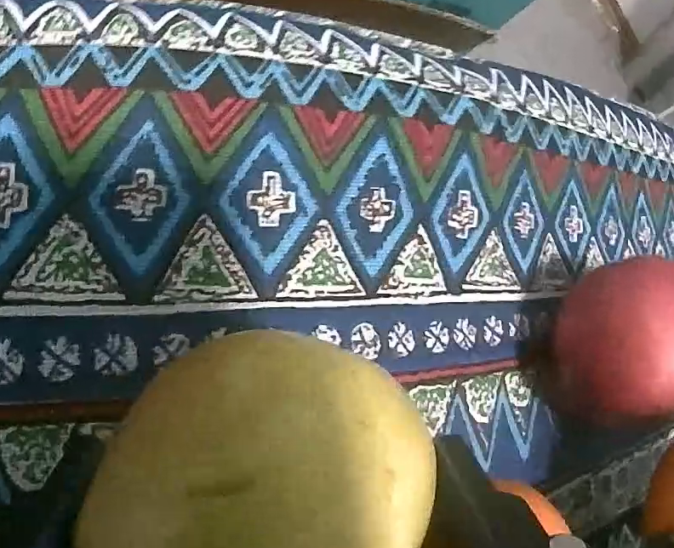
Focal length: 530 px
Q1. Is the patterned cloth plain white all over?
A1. No, it has a colourful geometric pattern on a mostly blue background.

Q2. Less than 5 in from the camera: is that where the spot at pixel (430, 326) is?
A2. no

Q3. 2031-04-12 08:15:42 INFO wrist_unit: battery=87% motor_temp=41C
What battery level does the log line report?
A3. 87%

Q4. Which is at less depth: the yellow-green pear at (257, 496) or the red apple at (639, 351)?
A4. yellow-green pear

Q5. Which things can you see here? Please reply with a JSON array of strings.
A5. ["yellow-green fruit", "round pinkish-red fruit", "orange objects partly in view", "patterned cloth", "dark gripper fingers"]

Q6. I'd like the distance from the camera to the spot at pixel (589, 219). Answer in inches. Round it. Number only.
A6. 9

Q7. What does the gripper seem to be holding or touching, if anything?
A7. A large yellow-green fruit

